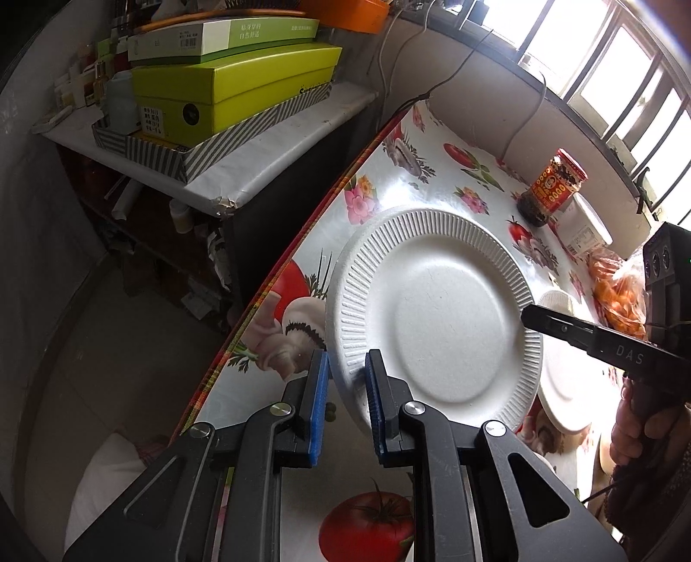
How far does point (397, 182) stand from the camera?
10.80 inches

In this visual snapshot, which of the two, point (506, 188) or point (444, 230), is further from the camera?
point (506, 188)

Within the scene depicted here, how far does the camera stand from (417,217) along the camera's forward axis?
164mm

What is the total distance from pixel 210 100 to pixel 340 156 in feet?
1.125

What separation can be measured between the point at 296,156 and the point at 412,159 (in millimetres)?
148

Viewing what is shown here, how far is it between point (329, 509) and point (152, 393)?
76.6 cm

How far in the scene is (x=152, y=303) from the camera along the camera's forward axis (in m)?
0.726

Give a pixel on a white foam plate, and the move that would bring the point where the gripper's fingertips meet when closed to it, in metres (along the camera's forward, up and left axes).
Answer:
(435,315), offset (0.027, 0.019, -0.057)

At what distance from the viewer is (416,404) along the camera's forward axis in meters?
0.079

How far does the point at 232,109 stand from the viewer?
0.655 feet

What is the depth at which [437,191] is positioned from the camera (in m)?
0.296

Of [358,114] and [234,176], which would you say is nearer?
[234,176]

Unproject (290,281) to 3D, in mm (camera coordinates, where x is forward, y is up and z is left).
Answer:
(171, 5, 35)

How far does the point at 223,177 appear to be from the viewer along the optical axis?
0.735ft

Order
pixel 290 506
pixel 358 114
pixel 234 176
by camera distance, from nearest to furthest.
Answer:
pixel 290 506 < pixel 234 176 < pixel 358 114

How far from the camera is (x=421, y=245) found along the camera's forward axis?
0.550 ft

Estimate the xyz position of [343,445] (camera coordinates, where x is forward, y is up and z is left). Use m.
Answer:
(0.142, -0.095, 0.000)

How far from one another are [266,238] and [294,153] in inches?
5.21
